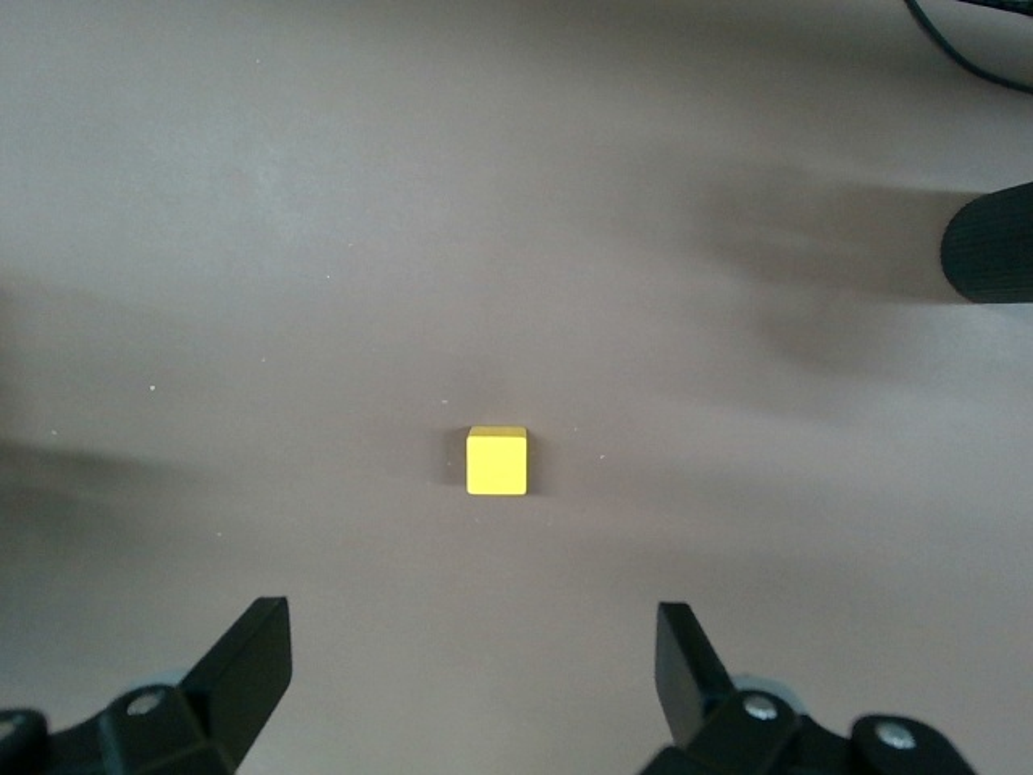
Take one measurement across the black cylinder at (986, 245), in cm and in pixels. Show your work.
Physical span ≈ 8.7 cm
Endpoints: (986, 196), (986, 302)
Span in pixels = 302 - 196 = 106 px
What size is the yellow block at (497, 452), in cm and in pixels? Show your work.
Physical span ≈ 5.7 cm
Endpoints: (497, 427), (497, 494)
Span in pixels = 494 - 427 = 67 px
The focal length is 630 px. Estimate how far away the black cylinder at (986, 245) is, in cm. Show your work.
Distance from the camera = focal length * physical span / span in pixels = 630 * 8.7 / 106 = 51.7 cm
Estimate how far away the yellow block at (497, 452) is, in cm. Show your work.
Distance from the camera = focal length * physical span / span in pixels = 630 * 5.7 / 67 = 53.6 cm
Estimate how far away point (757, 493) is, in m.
0.58
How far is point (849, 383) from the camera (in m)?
0.56
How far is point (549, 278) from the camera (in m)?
0.55
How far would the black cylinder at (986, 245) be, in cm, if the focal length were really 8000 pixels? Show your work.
Distance from the camera = focal length * physical span / span in pixels = 8000 * 8.7 / 106 = 656.6 cm
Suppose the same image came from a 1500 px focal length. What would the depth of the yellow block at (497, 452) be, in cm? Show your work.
Distance from the camera = focal length * physical span / span in pixels = 1500 * 5.7 / 67 = 127.6 cm
